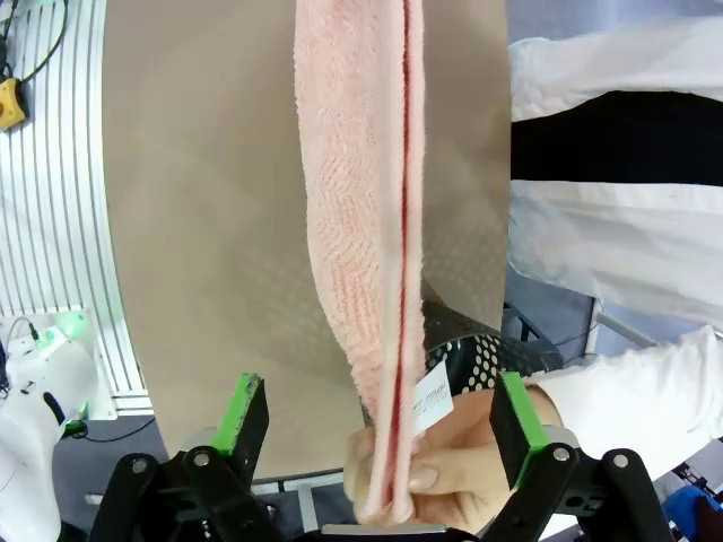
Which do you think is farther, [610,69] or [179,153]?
[179,153]

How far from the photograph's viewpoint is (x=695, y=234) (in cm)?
32.6

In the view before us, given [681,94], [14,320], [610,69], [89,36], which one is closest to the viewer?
[681,94]

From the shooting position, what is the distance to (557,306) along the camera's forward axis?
6.057 feet

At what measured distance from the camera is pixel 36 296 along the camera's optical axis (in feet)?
1.970

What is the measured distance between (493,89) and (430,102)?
0.357 feet

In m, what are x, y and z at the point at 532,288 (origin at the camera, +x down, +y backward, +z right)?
(0.048, -1.782, 0.779)

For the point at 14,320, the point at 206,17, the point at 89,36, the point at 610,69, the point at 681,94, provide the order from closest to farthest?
the point at 681,94 → the point at 610,69 → the point at 206,17 → the point at 89,36 → the point at 14,320

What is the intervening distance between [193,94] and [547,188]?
1.650 feet

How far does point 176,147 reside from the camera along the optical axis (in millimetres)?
484

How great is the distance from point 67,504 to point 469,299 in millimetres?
2385

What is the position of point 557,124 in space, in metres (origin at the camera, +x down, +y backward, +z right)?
(-0.208, -0.486, 0.263)

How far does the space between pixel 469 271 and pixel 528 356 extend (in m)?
0.191

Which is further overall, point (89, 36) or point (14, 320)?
point (14, 320)

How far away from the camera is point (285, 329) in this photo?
58.9 centimetres

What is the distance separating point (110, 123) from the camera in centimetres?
45.2

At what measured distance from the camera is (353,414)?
2.158 ft

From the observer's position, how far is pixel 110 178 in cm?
47.2

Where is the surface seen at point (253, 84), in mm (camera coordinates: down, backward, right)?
(-256, -485, -145)

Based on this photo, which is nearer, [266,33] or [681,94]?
[681,94]

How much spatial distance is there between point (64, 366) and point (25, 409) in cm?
14.2

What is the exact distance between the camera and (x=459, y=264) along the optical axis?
0.625m

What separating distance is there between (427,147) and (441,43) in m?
0.161
